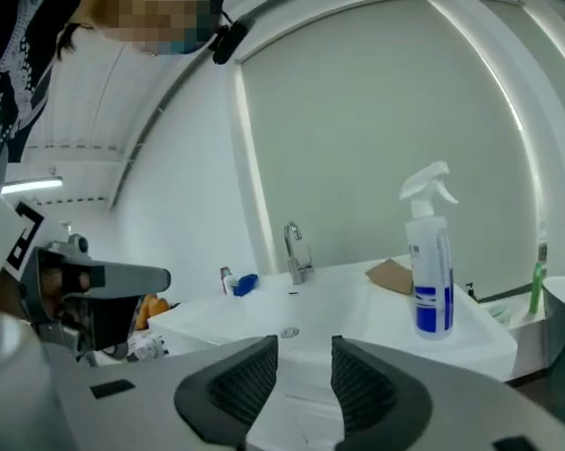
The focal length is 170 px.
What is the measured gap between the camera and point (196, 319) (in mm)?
506

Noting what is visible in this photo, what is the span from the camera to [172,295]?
151.5 centimetres

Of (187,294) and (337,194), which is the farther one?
(187,294)

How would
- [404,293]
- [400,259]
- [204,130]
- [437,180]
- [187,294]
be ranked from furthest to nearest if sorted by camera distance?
1. [187,294]
2. [204,130]
3. [400,259]
4. [404,293]
5. [437,180]

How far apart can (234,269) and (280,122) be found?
36.78 inches

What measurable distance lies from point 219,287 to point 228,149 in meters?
0.86

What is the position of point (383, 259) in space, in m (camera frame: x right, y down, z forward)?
(0.383, 0.122, 0.557)

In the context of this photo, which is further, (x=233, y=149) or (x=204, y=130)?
(x=204, y=130)

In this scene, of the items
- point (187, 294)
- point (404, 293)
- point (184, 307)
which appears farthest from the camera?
point (187, 294)

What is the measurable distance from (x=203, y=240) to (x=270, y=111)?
957 mm

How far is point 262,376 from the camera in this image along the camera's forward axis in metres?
0.07

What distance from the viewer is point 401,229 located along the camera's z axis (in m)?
0.67

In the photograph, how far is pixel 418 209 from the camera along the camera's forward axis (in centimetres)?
19.1

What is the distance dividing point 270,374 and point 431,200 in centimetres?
25.7

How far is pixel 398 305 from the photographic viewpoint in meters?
0.29

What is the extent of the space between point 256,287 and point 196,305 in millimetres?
302

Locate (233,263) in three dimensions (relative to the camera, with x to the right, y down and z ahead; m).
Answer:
(-0.295, 0.216, 0.964)

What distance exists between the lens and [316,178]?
2.885 feet

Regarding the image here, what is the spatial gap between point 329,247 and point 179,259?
4.148 ft

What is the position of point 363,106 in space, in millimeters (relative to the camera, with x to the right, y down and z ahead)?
(396, -641, 745)

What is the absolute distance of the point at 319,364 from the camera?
0.568 ft

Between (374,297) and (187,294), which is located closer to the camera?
(374,297)

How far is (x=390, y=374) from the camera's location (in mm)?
39
